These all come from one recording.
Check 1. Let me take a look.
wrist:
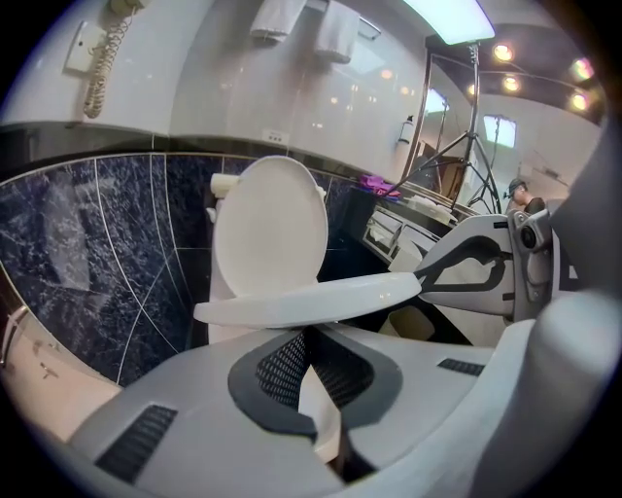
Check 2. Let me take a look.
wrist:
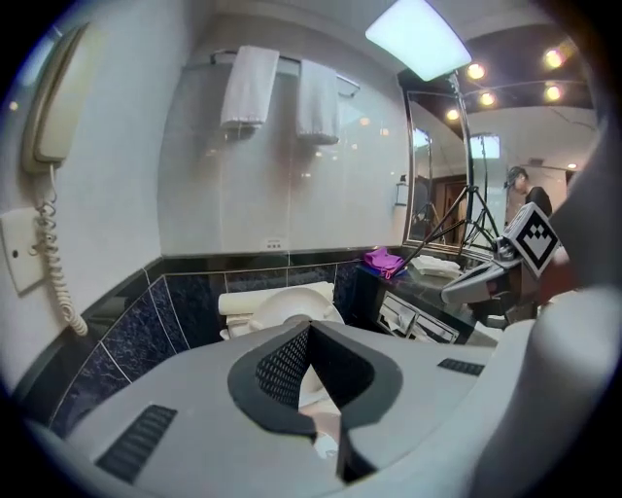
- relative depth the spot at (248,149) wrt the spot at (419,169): -36.1 centimeters.
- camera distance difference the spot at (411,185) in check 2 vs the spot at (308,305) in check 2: 33.7 centimeters.
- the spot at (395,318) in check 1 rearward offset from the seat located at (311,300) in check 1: 61.2 centimeters.
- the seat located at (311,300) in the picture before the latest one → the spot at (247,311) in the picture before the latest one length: 4.6 centimeters.
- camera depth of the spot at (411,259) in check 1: 42.9 centimeters.
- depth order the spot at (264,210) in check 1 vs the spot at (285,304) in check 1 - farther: The spot at (264,210) in check 1.
